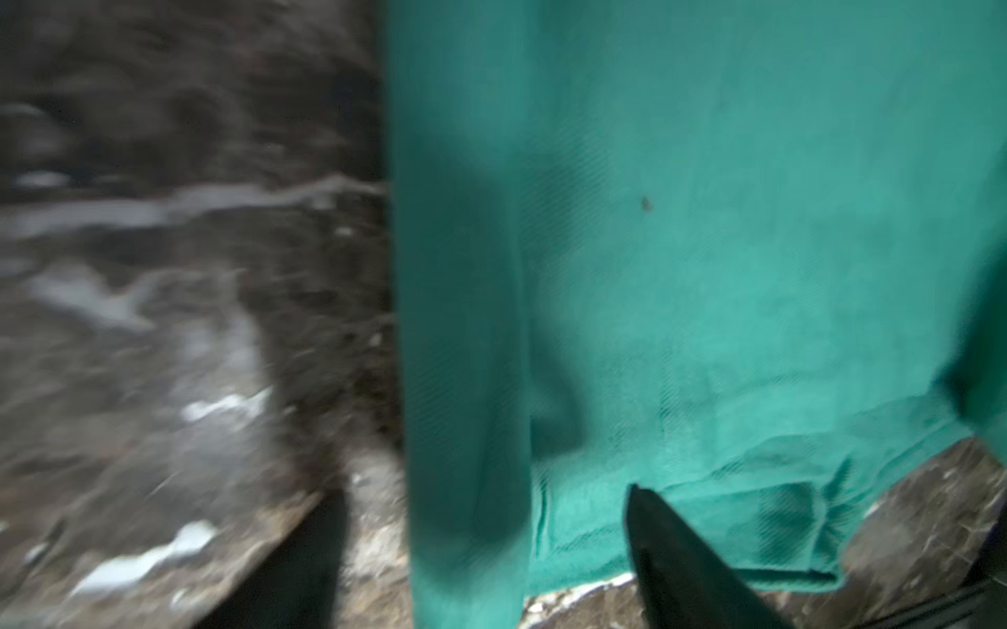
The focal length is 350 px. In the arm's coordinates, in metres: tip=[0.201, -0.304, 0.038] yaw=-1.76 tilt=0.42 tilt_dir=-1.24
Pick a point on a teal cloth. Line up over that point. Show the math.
Teal cloth: pixel (700, 226)
Spot straight below the gripper: (470, 450)
Error right in the picture ~ 0.064 m
Error up in the picture ~ 0.068 m
Picture right, in the arm's axes = (cos(yaw), sin(yaw)) = (cos(-1.76), sin(-1.76)) = (-0.188, -0.982)
Picture up, in the arm's axes = (-sin(yaw), cos(yaw)) = (0.982, -0.188)
Move = error right * picture right + error up * picture up = 0.064 * (-0.188, -0.982) + 0.068 * (0.982, -0.188) = (0.055, -0.076) m
New position = tip + move = (0.201, -0.304) + (0.055, -0.076) = (0.256, -0.380) m
Length of the move = sqrt(0.055**2 + (-0.076)**2) = 0.094 m
Lined up already (within 0.02 m)? 0.094 >= 0.02, so no
